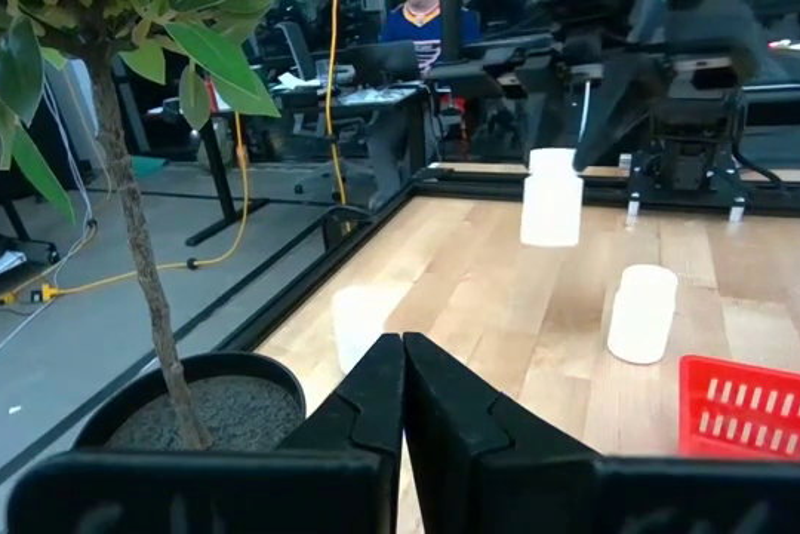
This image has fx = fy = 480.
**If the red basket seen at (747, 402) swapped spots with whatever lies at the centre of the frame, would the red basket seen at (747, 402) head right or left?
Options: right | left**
left

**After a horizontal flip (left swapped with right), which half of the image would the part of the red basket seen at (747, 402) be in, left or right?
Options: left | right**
left

